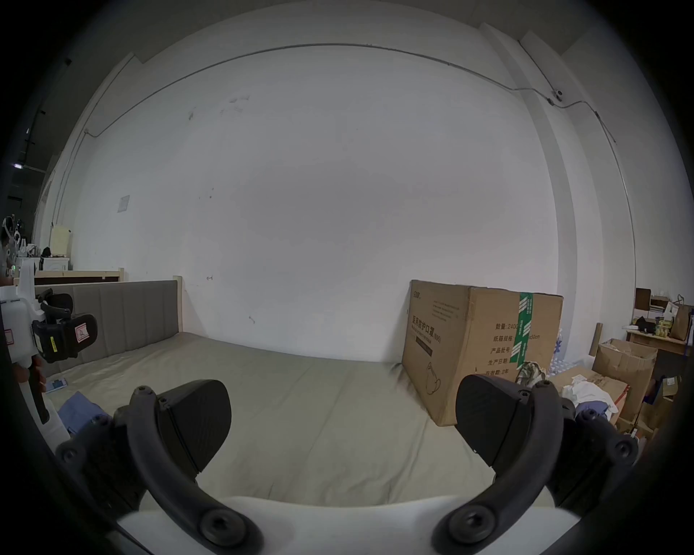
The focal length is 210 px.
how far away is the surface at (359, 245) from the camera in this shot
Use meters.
1.129 m

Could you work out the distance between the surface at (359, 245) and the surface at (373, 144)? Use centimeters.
66.5 cm

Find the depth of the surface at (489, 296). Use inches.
21.3 in

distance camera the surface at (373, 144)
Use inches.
43.9 in

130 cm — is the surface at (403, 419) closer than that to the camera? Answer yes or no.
yes

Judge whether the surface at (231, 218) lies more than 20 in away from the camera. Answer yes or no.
yes

